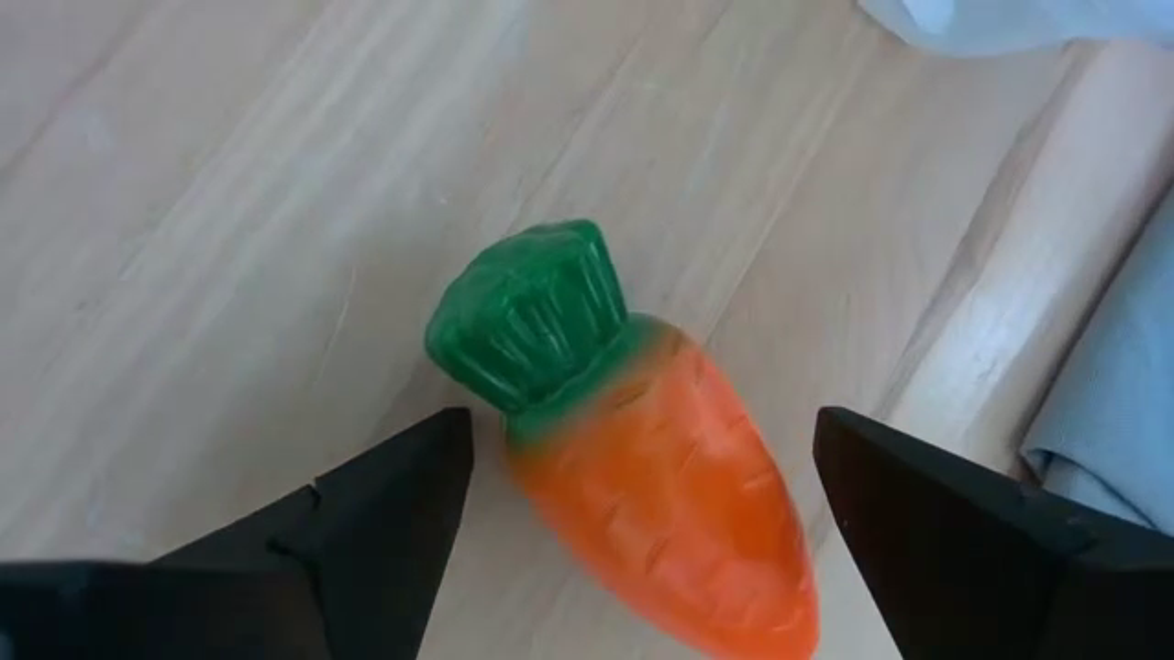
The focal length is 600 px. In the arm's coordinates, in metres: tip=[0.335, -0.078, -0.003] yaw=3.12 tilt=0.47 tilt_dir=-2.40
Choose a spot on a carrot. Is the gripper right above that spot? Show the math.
Carrot: at (641, 479)
Spot straight below the gripper: (646, 439)
Offset right in the picture ≈ -0.008 m
Offset up in the picture ≈ -0.002 m
Picture right, in the arm's axes = (cos(yaw), sin(yaw)) = (cos(3.12), sin(3.12)) = (-1.000, 0.022)
Picture up, in the arm's axes = (-sin(yaw), cos(yaw)) = (-0.022, -1.000)
Move = offset right · picture right + offset up · picture up = -0.008 · (-1.000, 0.022) + (-0.002) · (-0.022, -1.000) = (0.008, 0.002) m
Goal = tip + move = (0.335, -0.078) + (0.008, 0.002) = (0.343, -0.076) m
Length of the move = √(0.008² + 0.002²) = 0.008 m
Lined up (within 0.02 m)? 0.008 < 0.02, so yes
